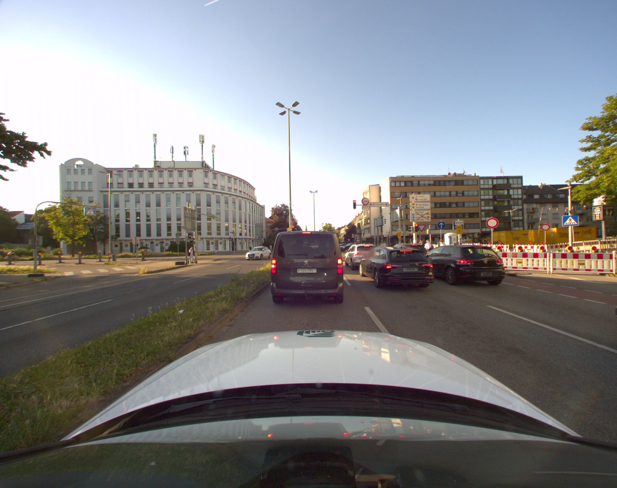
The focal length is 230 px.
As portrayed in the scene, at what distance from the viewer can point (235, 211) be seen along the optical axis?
64421 millimetres

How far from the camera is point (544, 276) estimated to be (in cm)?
1026

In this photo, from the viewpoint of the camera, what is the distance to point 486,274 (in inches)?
310

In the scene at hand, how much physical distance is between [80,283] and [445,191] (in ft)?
224

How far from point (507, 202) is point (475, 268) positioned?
70.5m

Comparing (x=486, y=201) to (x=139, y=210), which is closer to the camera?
(x=139, y=210)

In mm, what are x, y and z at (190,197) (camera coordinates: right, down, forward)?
(-30292, -10972, 57314)

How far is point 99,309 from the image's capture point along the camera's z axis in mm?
6028

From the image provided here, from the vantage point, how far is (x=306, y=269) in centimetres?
560

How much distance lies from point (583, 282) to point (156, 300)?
14726 mm

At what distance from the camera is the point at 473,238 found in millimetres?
35167

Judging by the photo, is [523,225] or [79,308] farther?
[523,225]

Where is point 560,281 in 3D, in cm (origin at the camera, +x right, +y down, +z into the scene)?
(965, 148, 899)

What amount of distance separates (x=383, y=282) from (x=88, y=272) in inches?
936

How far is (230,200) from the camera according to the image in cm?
6311

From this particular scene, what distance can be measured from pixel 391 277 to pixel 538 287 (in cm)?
499

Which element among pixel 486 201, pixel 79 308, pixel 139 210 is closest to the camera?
pixel 79 308

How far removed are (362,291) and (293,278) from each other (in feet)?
9.58

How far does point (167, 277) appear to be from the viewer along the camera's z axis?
12.8 meters

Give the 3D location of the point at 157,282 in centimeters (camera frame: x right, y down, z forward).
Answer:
(-718, 183, 1068)

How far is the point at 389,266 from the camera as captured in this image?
295 inches

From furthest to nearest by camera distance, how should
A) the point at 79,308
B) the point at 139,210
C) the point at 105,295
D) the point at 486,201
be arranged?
the point at 486,201
the point at 139,210
the point at 105,295
the point at 79,308

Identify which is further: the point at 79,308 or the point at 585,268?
the point at 585,268
